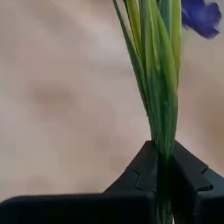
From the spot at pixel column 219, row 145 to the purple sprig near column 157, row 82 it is 10.2cm.
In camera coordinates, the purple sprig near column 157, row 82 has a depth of 9.0cm.
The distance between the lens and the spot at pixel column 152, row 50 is 8.9cm.
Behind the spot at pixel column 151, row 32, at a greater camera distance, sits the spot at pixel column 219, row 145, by 7.1cm.
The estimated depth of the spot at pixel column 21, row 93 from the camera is 30.6cm.
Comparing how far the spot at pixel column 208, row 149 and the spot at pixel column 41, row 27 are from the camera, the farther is the spot at pixel column 41, row 27.
